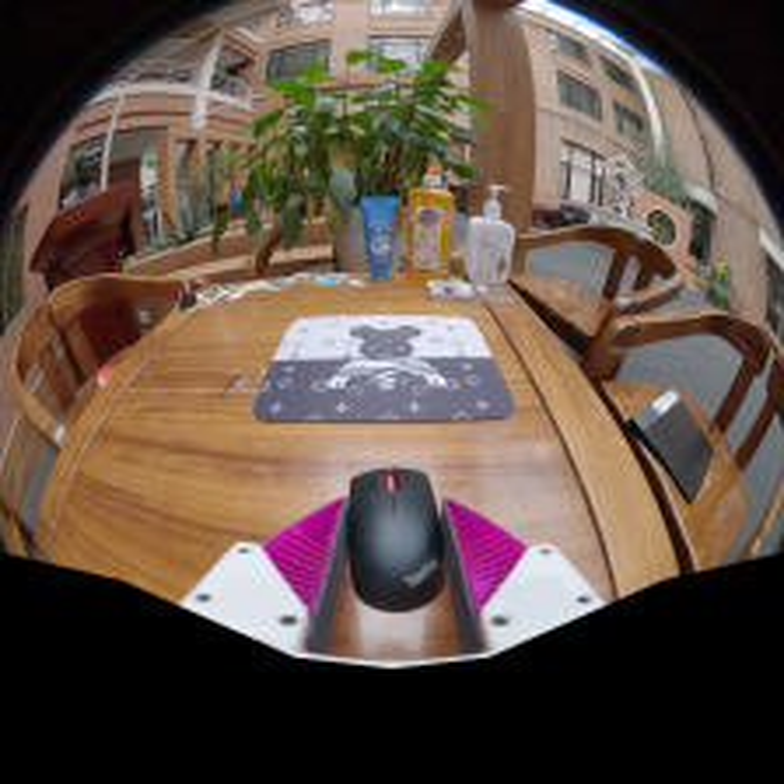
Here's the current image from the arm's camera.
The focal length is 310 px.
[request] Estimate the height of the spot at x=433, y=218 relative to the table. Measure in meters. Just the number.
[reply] 0.122
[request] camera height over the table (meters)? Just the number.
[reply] 0.193
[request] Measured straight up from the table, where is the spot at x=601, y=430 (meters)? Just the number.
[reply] 0.000
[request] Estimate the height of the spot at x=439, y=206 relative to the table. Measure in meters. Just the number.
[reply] 0.146
